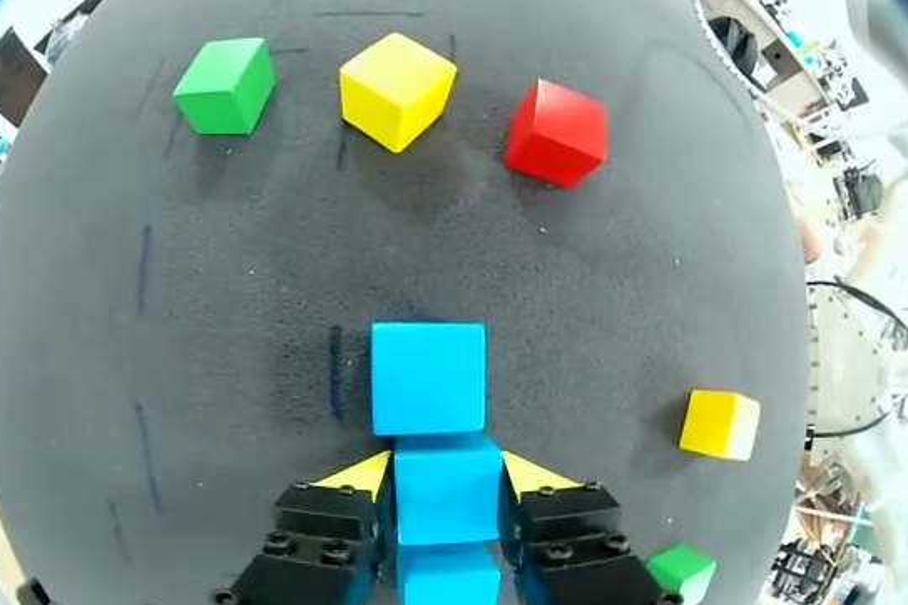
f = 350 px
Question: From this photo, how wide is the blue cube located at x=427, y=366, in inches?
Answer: 1.2 in

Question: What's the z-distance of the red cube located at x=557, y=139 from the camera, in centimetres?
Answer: 10.7 cm

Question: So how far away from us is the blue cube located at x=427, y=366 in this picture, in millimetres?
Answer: 91 mm

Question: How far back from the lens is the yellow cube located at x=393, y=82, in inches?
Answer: 3.8 in

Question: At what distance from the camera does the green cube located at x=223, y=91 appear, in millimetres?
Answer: 85 mm

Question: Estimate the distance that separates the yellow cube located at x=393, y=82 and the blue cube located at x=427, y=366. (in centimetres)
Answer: 9.2 cm

